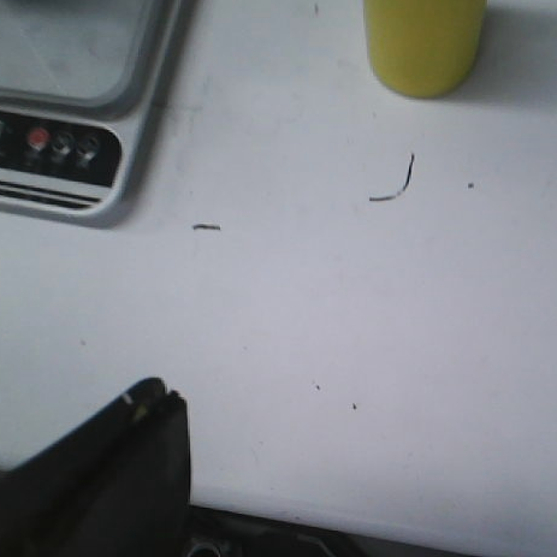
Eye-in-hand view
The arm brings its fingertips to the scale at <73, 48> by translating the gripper 16 centimetres left, 6 centimetres up and 24 centimetres forward.
